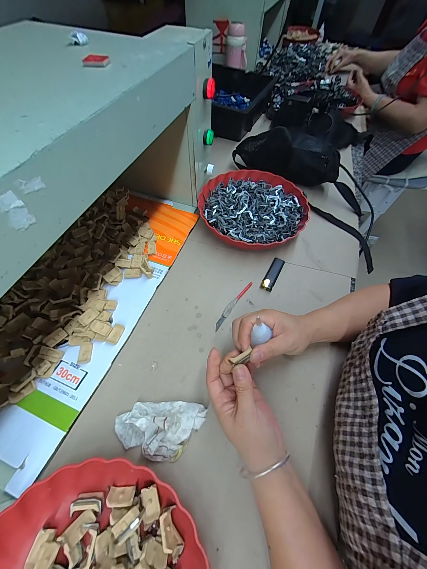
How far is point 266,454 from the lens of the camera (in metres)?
0.24

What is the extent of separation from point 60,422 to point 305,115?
104.3 centimetres

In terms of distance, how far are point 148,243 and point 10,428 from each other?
35.3 centimetres

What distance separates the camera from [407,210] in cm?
123.2

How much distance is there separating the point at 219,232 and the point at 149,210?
189mm

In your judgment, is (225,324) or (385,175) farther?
(385,175)

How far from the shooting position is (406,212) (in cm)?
124.2

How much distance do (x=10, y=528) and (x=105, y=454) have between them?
100 millimetres

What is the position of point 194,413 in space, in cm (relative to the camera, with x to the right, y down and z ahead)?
(-2.7, 17.8, 29.9)

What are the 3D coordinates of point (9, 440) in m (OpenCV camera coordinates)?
(-0.265, 0.202, 0.280)

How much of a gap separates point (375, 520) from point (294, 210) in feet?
1.64

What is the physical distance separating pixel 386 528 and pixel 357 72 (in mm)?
1606

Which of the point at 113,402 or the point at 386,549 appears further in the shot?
the point at 113,402

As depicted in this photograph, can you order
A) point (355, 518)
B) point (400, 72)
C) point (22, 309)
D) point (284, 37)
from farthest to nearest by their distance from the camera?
point (284, 37), point (400, 72), point (22, 309), point (355, 518)

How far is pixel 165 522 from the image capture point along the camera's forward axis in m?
0.24

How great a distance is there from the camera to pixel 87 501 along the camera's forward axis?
25.7 centimetres

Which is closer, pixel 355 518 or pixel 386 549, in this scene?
pixel 386 549

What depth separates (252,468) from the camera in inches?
9.34

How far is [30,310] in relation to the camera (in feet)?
1.20

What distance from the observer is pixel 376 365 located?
9.98 inches

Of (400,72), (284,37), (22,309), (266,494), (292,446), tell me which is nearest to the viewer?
(266,494)

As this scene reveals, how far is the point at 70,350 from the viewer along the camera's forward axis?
1.132ft

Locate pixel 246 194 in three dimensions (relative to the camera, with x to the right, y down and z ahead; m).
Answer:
(0.080, -0.222, 0.530)
